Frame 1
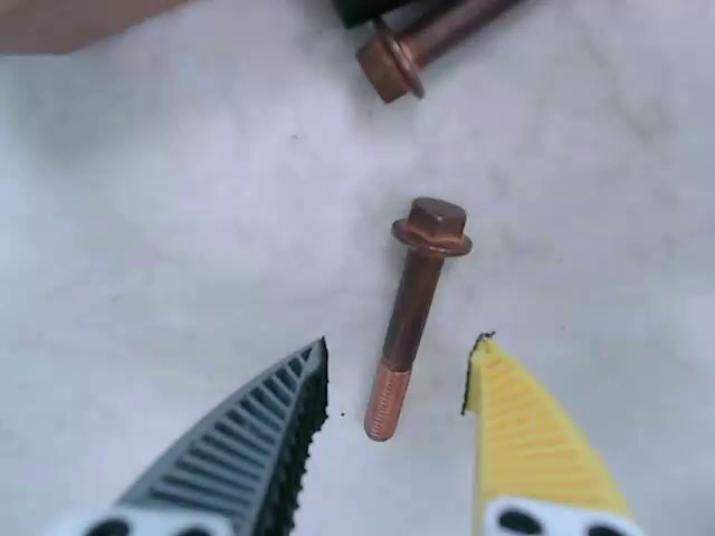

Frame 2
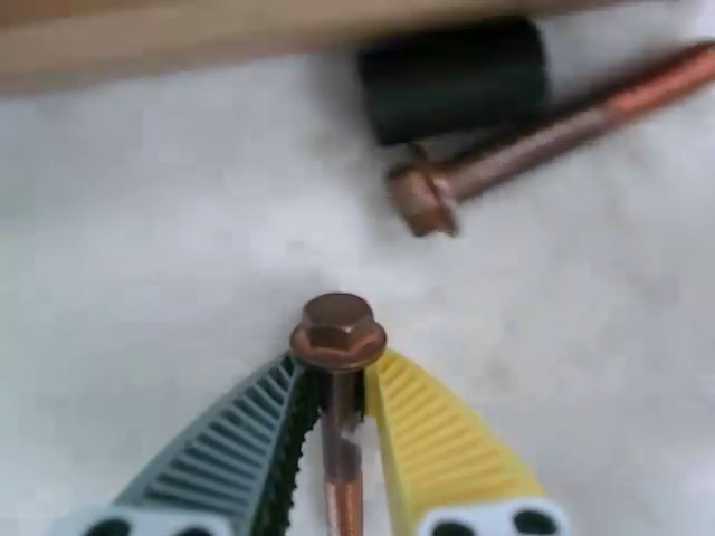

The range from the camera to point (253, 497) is 8.2cm.
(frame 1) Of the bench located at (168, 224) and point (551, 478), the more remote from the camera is the bench located at (168, 224).
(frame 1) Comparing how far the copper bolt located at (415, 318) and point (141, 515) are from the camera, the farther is the copper bolt located at (415, 318).
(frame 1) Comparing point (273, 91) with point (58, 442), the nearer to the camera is point (273, 91).
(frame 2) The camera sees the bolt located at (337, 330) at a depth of 11.4cm.
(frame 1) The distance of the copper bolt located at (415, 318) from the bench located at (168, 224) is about 9.2cm.
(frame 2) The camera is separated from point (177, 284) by 15.6cm.
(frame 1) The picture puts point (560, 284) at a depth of 17.9cm.
